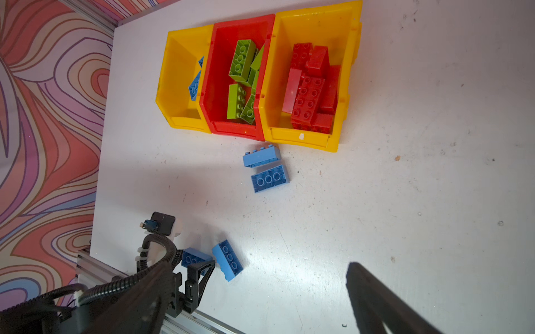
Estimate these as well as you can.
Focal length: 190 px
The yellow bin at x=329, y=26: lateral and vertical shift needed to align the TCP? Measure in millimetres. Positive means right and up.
111, 136
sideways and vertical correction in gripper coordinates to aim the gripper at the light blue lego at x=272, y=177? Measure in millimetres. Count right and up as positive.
29, -80
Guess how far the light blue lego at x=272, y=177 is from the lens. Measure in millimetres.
334
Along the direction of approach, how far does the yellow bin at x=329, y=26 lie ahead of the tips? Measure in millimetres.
271
